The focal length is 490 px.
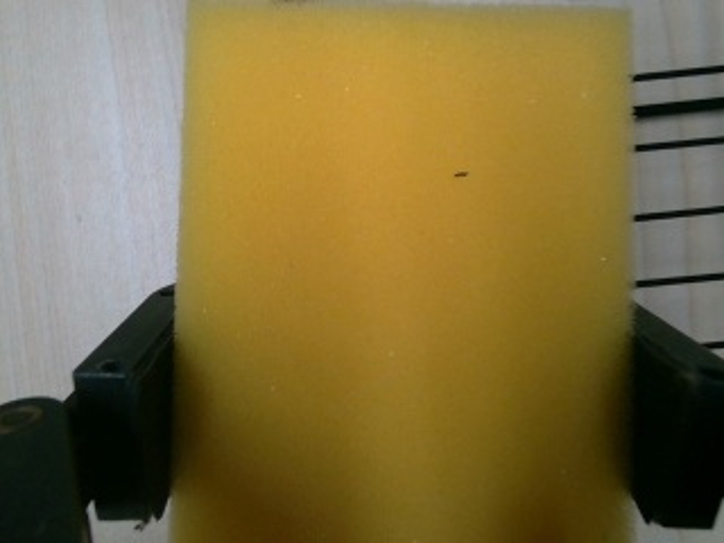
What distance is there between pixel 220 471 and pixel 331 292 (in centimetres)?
2.8

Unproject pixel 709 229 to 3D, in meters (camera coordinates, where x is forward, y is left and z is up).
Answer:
(0.167, -0.113, 0.014)

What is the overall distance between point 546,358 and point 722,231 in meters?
0.14

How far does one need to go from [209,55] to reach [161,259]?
109 millimetres

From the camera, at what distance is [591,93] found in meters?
0.07

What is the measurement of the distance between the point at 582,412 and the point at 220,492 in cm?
4.9

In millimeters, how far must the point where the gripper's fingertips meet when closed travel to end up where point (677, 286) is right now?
114

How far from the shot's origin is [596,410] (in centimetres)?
6.7

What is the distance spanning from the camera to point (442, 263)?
0.205 ft

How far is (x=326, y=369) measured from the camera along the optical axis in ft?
0.20

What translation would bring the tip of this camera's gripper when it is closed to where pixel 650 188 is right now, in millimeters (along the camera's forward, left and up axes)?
(53, -92, 33)

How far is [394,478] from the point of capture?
0.06 m

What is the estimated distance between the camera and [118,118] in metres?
0.16

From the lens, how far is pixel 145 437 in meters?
0.06

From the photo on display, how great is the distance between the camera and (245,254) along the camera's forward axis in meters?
0.06

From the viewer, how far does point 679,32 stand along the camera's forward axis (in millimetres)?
165

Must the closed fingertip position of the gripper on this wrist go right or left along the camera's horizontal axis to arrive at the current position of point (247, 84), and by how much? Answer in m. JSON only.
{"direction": "left", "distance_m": 0.017}

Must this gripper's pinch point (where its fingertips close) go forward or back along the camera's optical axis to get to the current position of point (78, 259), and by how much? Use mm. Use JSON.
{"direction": "forward", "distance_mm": 46}

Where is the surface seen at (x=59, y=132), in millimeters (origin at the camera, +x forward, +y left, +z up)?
(158, 101, 46)

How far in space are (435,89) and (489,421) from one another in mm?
43

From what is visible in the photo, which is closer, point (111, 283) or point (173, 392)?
point (173, 392)

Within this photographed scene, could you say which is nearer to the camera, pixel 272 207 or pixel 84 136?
pixel 272 207

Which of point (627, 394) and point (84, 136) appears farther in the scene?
point (84, 136)

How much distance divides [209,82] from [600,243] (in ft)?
0.18

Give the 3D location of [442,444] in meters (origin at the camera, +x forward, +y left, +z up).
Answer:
(0.063, -0.010, -0.022)
